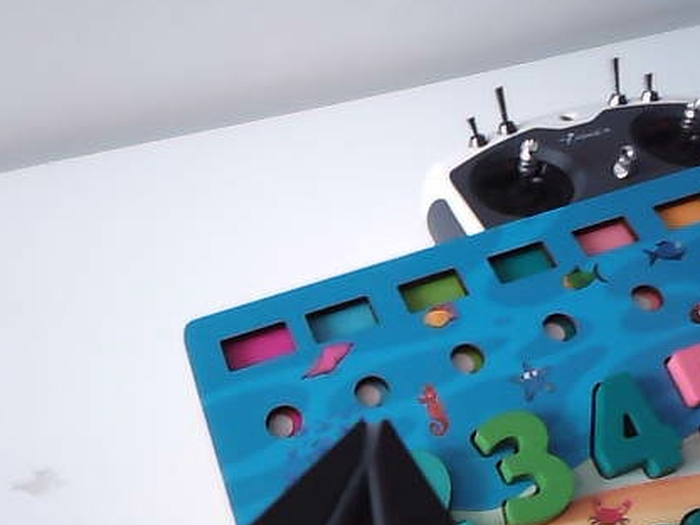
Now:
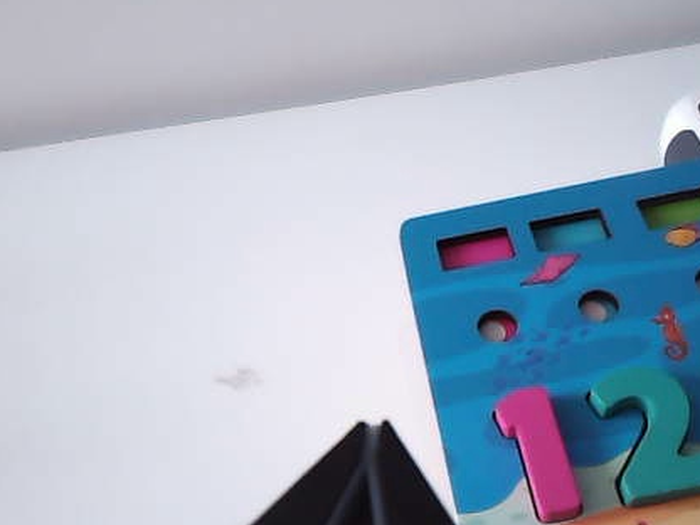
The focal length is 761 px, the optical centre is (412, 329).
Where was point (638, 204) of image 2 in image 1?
[399, 288]
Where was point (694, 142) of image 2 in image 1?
[447, 211]
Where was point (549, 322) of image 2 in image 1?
[330, 412]
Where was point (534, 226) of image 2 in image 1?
[310, 318]
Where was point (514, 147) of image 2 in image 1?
[295, 197]
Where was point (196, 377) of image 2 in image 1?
out of view
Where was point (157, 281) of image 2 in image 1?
out of view
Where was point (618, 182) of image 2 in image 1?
[381, 268]
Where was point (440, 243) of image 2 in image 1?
[223, 343]
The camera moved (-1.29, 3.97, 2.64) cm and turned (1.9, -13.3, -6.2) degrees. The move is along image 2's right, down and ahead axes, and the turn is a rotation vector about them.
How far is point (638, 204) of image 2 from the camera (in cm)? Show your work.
Same point in image 1: (399, 288)
Lens distortion: small
With the camera's turn undone = (399, 288) rotated by (-1.9, 13.3, 6.2) degrees = (581, 321)
Disparity in y = 321 − 204 = 117 px
Pixels from centre = 321 − 329 = -8 px
Depth = (focal length × move down − pixels from centre × move ahead) ÷ disparity = (761 × 3.97 − (-8) × 2.64) ÷ 117 = (3021.17 − (-21.12)) ÷ 117 = 3042.29 ÷ 117 = 26.0 cm
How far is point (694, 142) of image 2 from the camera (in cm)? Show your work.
Same point in image 1: (447, 211)
Lens distortion: small
With the camera's turn undone = (447, 211) rotated by (-1.9, 13.3, 6.2) degrees = (640, 247)
Disparity in y = 247 − 142 = 105 px
Pixels from centre = 247 − 329 = -82 px
Depth = (focal length × move down − pixels from centre × move ahead) ÷ disparity = (761 × 3.97 − (-82) × 2.64) ÷ 105 = (3021.17 − (-216.48)) ÷ 105 = 3237.65 ÷ 105 = 30.8 cm
